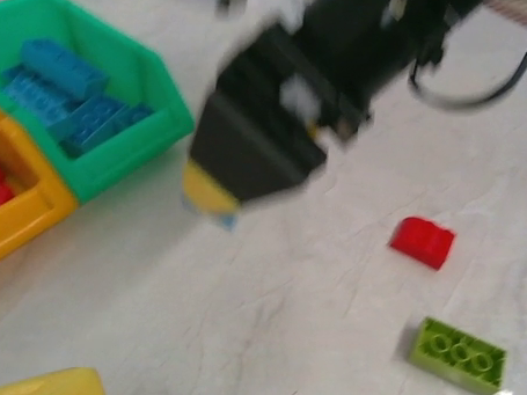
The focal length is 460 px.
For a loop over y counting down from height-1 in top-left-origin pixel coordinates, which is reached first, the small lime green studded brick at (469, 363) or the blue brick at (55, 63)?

The small lime green studded brick

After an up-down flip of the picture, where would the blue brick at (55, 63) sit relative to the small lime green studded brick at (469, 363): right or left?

Left

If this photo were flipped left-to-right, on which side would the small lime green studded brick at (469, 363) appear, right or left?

Left

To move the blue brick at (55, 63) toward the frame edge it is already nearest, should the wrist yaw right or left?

Right

